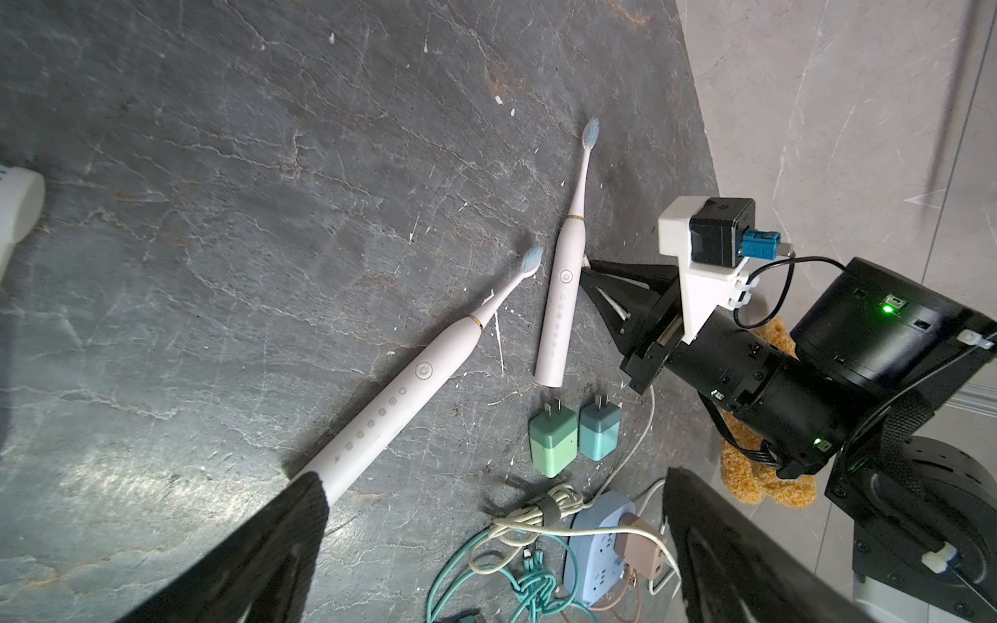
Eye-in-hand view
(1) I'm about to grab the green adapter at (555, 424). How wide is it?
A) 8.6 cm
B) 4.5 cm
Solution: B
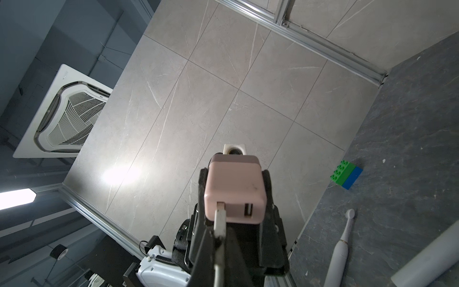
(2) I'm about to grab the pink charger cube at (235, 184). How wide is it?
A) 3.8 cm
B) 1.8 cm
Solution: A
